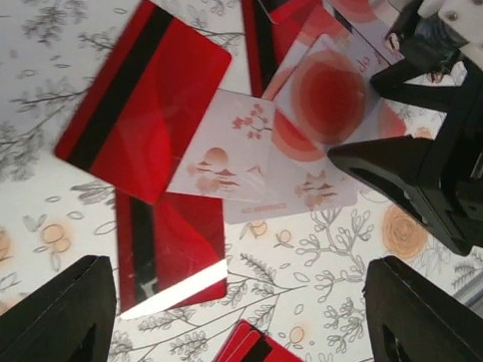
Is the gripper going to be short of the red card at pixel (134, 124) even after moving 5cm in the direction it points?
Yep
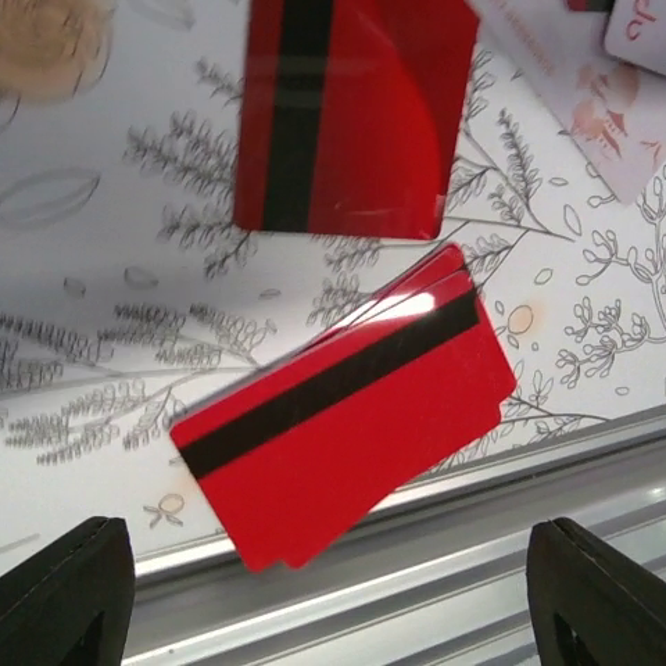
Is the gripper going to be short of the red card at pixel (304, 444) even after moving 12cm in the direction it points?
Nope
